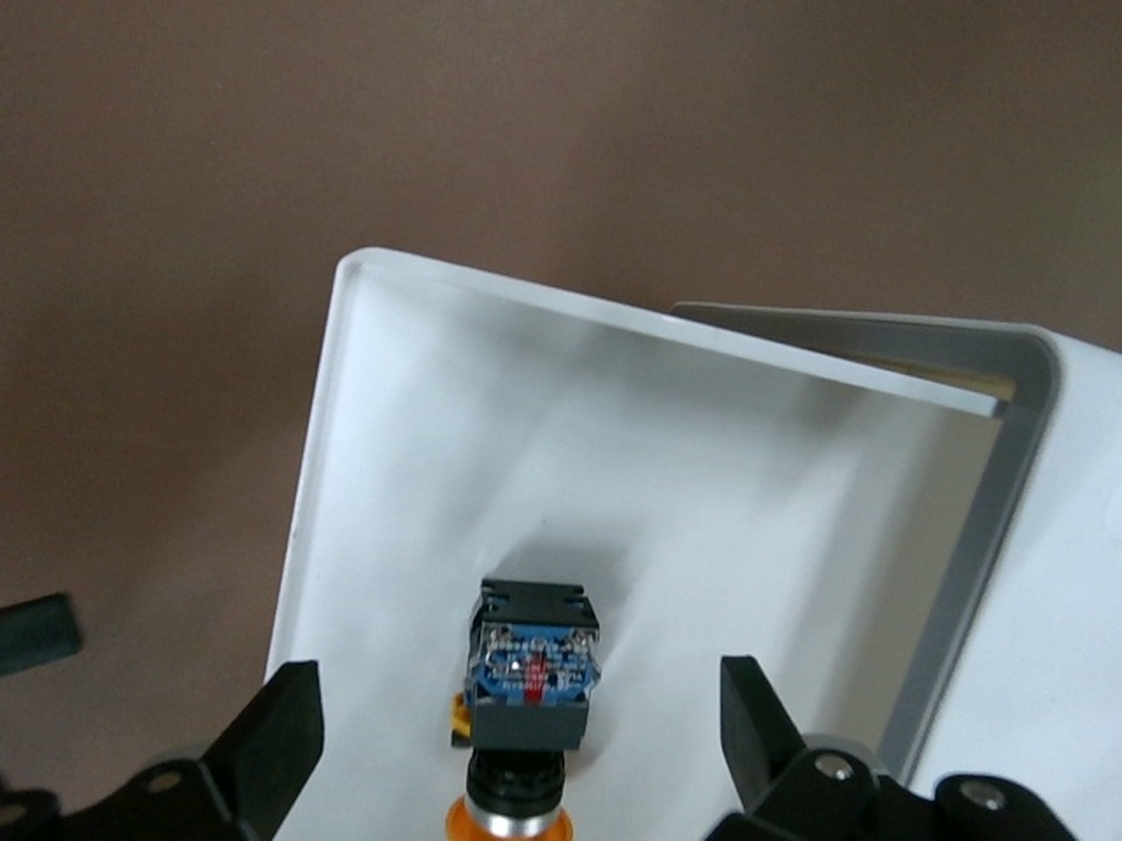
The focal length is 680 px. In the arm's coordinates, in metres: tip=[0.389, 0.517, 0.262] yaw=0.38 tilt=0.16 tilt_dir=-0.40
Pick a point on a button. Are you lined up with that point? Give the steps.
Button: at (526, 694)
Going straight down, the gripper lands at: (512, 593)
Error right in the picture ≈ 0.003 m
Error up in the picture ≈ -0.026 m
Picture right, in the arm's axes = (cos(yaw), sin(yaw)) = (cos(0.38), sin(0.38)) = (0.929, 0.371)
Picture up, in the arm's axes = (-sin(yaw), cos(yaw)) = (-0.371, 0.929)
Move = error right × picture right + error up × picture up = 0.003 × (0.929, 0.371) + (-0.026) × (-0.371, 0.929) = (0.012, -0.023) m
Goal = tip + move = (0.389, 0.517) + (0.012, -0.023) = (0.401, 0.494) m
Distance to move = √(0.012² + (-0.023)²) = 0.026 m
Lined up (within 0.02 m)? 0.026 ≥ 0.02, so no
